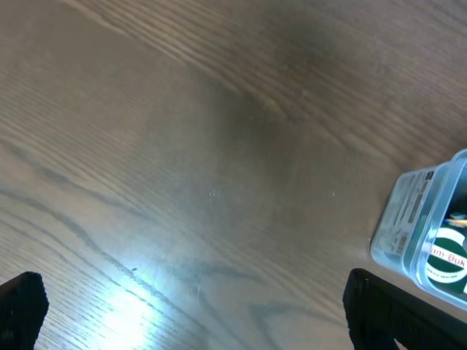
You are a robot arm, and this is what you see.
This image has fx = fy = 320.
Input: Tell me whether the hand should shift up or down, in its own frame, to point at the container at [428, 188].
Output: down
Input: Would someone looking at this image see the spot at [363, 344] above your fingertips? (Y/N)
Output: N
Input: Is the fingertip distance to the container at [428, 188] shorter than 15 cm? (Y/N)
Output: N
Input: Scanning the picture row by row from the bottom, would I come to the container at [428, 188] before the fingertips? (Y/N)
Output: N
